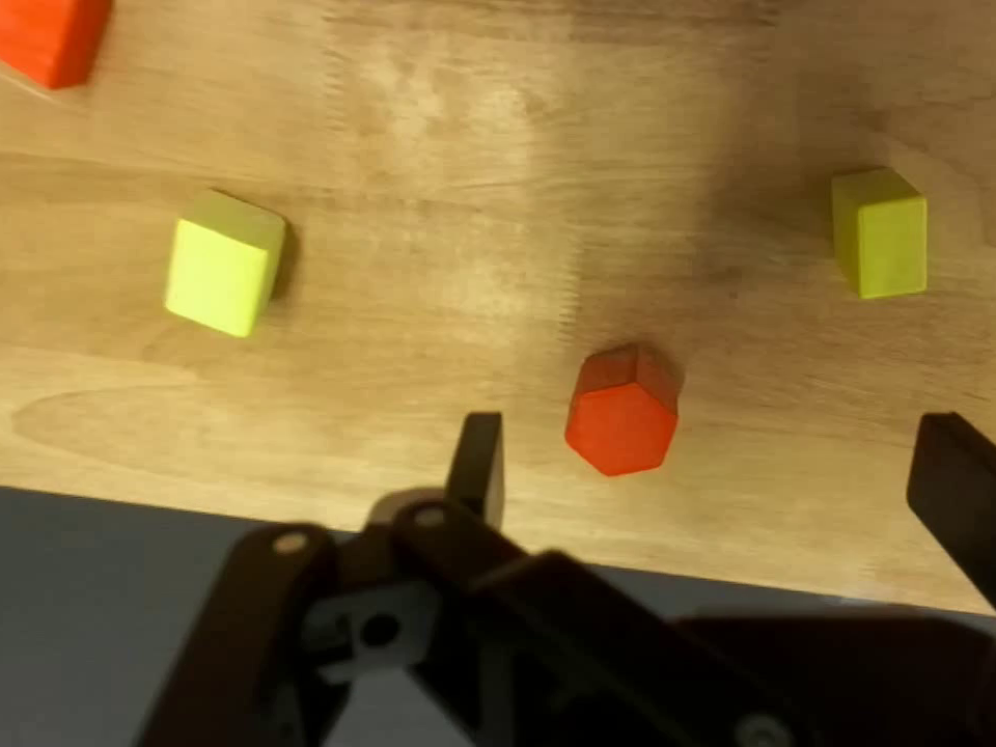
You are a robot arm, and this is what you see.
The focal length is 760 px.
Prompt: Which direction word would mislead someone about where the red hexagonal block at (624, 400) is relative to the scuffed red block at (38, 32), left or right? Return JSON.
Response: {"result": "left"}

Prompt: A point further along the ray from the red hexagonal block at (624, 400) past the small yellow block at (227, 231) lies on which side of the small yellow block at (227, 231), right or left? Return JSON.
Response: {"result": "left"}

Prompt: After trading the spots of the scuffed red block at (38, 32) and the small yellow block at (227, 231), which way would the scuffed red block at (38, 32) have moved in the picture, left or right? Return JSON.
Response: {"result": "right"}

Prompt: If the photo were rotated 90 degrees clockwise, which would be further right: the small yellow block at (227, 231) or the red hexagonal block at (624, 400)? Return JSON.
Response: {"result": "the small yellow block"}

